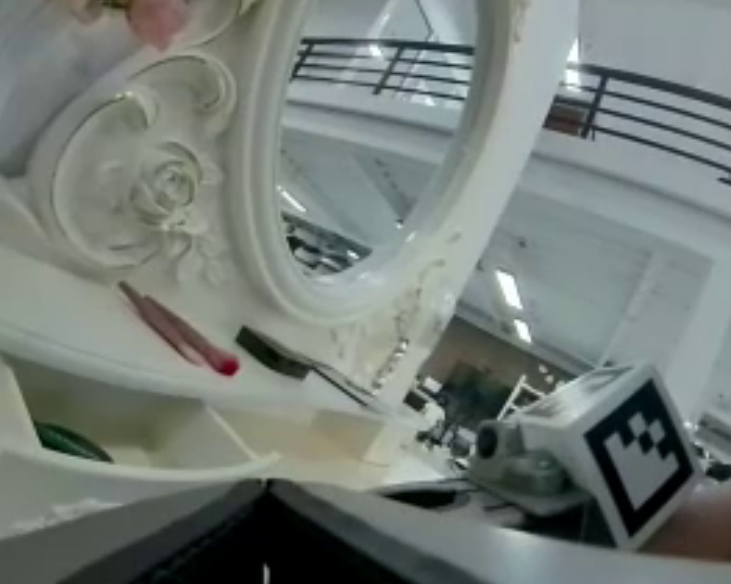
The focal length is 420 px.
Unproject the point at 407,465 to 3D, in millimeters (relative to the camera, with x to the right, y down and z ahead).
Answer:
(81, 308, 733)

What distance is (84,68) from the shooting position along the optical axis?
23.4 centimetres

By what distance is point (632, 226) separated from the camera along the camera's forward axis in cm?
268.5

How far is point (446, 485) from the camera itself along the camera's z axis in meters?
0.226

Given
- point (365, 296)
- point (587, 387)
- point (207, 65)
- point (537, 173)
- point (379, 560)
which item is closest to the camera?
point (379, 560)

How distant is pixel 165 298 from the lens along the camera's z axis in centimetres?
34.3

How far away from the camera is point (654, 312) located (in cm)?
378.9

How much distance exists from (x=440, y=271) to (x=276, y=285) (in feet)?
1.369

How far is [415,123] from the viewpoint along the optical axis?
11.662ft

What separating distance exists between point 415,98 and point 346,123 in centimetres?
67.8

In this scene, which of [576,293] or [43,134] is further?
[576,293]

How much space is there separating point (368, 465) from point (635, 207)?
2883mm

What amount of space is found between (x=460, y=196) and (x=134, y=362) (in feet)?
2.115

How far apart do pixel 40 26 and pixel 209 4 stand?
0.526 ft

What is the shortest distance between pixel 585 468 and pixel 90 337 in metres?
0.240

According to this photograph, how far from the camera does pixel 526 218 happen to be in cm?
385.6

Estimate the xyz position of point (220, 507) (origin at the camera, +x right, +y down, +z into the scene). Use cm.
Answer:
(-3.1, 5.1, 8.7)

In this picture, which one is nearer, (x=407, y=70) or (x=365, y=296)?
(x=365, y=296)

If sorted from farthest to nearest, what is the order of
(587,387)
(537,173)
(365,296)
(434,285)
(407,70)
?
(407,70)
(537,173)
(434,285)
(365,296)
(587,387)

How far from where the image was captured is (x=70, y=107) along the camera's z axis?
0.230m

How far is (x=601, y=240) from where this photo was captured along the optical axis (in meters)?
3.371

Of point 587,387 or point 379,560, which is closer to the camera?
point 379,560

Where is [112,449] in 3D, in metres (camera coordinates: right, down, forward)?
(-0.164, 0.108, 0.237)
